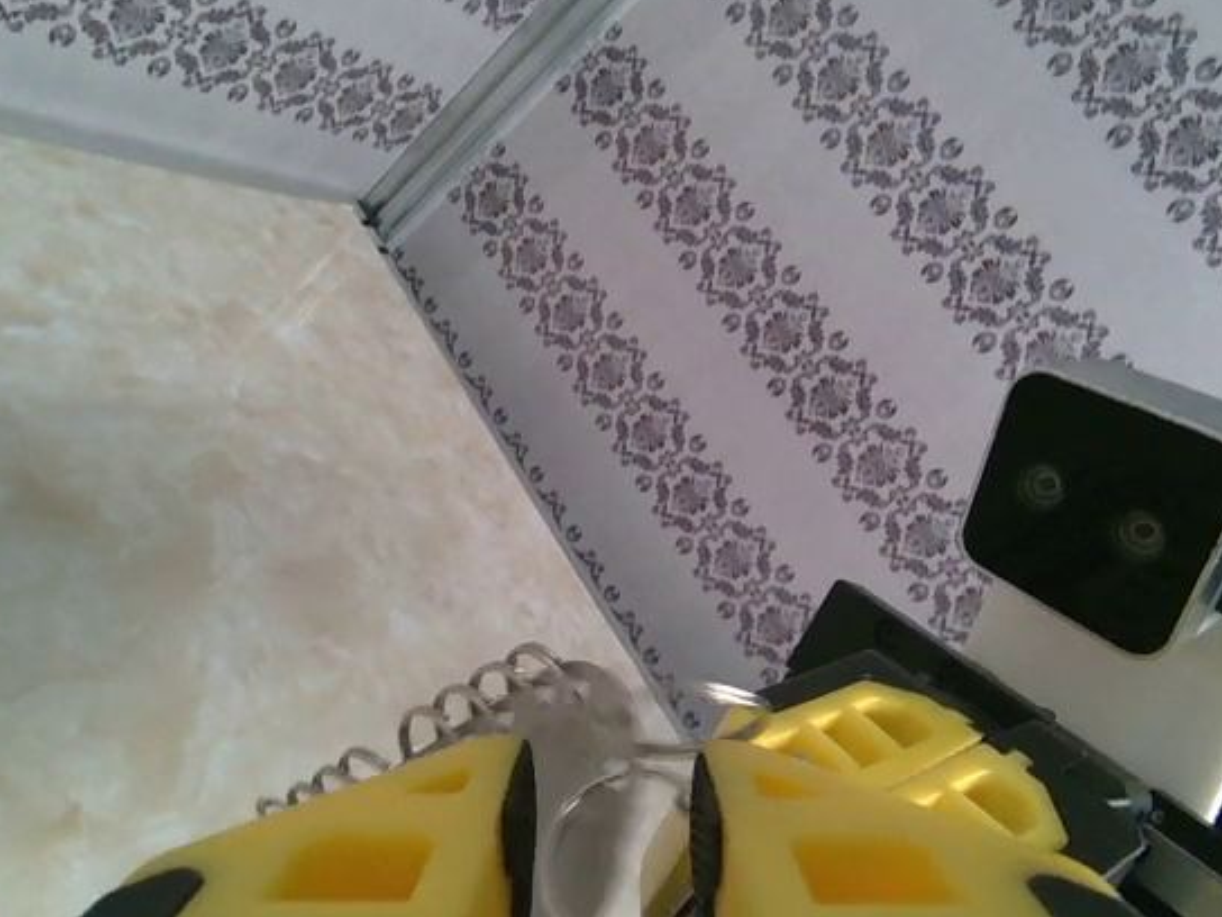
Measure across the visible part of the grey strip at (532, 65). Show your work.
Real span ≈ 4.4 cm
Opposite edges: (507, 41), (549, 82)
Apparent span = sqrt((549 - 507)^2 + (82 - 41)^2) = 59 px
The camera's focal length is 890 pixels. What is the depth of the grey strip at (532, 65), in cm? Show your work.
Distance = focal length * real span / apparent span = 890 * 4.4 / 59 = 66.4 cm
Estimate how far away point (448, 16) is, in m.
0.634
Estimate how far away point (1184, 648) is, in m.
0.154
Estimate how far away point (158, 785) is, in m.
0.330
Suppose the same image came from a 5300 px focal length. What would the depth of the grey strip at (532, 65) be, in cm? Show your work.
Distance = focal length * real span / apparent span = 5300 * 4.4 / 59 = 395.3 cm
